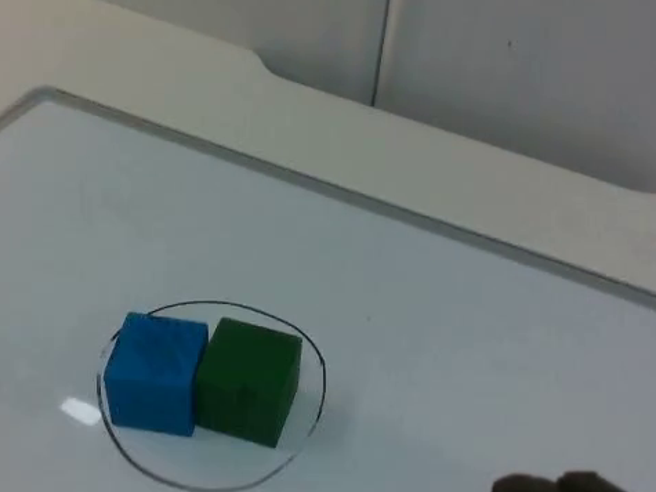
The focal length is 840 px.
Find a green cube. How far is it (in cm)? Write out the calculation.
Position in the image: (250, 365)
Edge pixels: (231, 434), (262, 328)
Size in pixels = √((262 − 231)² + (434 − 328)²) = 110 px
Actual size ≈ 6.3 cm
Depth = focal length × actual size ÷ size in pixels = 840 × 6.3 ÷ 110 = 48.1 cm
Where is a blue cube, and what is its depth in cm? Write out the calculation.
Position in the image: (158, 350)
Edge pixels: (144, 428), (162, 316)
Size in pixels = √((162 − 144)² + (428 − 316)²) = 113 px
Actual size ≈ 6.5 cm
Depth = focal length × actual size ÷ size in pixels = 840 × 6.5 ÷ 113 = 48.3 cm
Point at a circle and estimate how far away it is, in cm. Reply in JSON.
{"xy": [210, 462], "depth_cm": 47.5}
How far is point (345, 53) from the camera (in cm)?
76.5
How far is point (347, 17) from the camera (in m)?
0.740
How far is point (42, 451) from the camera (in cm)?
48.3
